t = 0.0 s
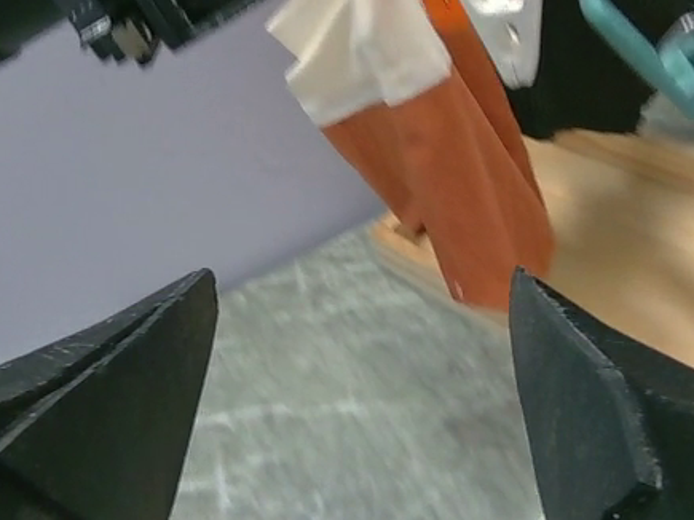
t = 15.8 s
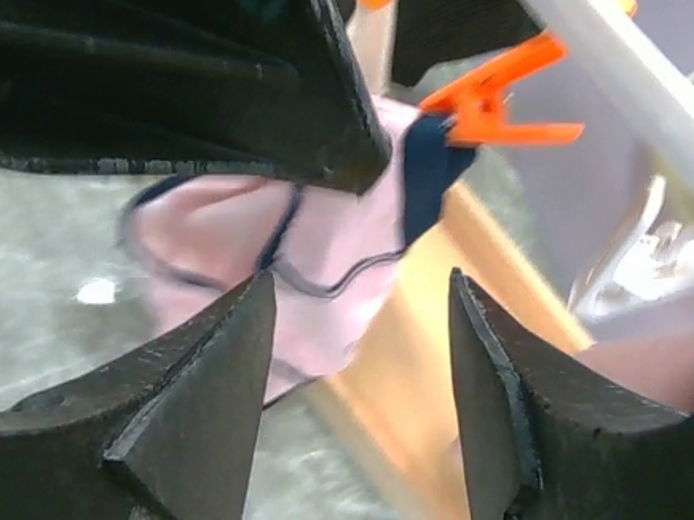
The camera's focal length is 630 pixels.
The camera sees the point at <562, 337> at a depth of 59.5 centimeters.
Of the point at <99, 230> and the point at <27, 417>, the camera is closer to the point at <27, 417>.
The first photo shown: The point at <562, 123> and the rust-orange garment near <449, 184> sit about 19.6 centimeters from each other.
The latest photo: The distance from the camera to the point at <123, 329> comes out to 47.9 centimeters.
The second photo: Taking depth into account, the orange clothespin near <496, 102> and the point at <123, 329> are 37.6 centimeters apart.
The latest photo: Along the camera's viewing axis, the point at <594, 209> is 63.1 centimeters out.
